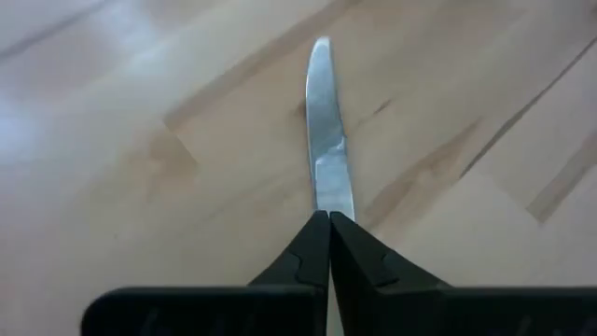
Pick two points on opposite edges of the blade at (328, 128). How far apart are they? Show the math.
Physical size ≈ 1.9 cm
Edges: (307, 131), (343, 127)
Size in pixels = √((343 - 307)² + (131 - 127)²) = 36 px
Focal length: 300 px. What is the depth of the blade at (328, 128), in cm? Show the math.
Depth = focal length × physical size / size in pixels = 300 × 1.9 / 36 = 15.8 cm
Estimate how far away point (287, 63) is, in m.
0.178
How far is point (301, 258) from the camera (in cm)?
6.9
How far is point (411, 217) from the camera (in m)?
0.152
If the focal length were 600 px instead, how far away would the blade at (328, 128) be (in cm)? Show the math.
Depth = focal length × physical size / size in pixels = 600 × 1.9 / 36 = 31.7 cm
